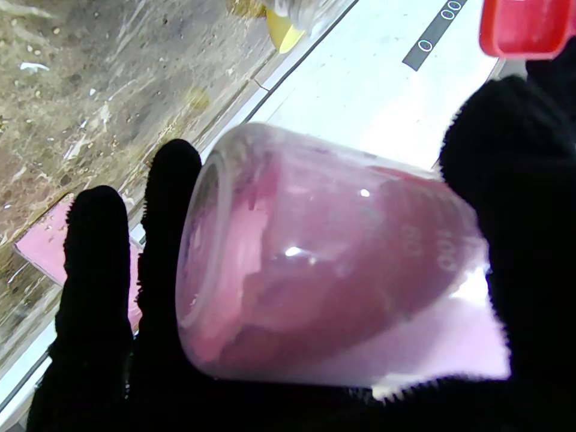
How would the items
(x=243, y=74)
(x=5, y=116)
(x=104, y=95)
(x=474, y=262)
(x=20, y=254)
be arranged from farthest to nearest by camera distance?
(x=243, y=74) > (x=20, y=254) > (x=104, y=95) > (x=5, y=116) > (x=474, y=262)

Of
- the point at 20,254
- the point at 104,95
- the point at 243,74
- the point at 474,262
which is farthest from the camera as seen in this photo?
the point at 243,74

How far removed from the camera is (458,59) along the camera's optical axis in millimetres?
698

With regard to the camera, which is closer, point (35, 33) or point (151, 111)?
point (35, 33)

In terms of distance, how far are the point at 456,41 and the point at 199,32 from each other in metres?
0.657

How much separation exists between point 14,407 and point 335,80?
2.427 ft

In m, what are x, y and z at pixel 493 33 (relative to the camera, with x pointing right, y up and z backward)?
(0.077, 0.069, -0.131)

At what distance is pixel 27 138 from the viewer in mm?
155

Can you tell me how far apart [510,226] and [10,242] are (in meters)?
0.269

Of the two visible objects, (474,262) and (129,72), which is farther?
(129,72)

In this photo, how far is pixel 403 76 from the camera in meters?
0.665

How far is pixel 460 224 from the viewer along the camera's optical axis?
0.274 ft

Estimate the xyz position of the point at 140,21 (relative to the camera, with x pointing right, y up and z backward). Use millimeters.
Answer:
(-84, 110, -177)

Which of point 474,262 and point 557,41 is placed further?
point 557,41

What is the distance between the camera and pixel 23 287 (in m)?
0.269

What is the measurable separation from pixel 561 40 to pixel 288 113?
1.637ft

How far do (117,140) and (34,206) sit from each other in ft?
0.252

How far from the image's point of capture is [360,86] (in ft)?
2.118

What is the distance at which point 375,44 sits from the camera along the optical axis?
26.74 inches

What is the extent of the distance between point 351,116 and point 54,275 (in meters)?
0.545

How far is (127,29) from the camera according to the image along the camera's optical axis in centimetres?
17.0

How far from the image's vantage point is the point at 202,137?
48.5 centimetres

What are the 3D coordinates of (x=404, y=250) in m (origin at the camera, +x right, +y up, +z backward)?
(0.027, -0.008, -0.079)
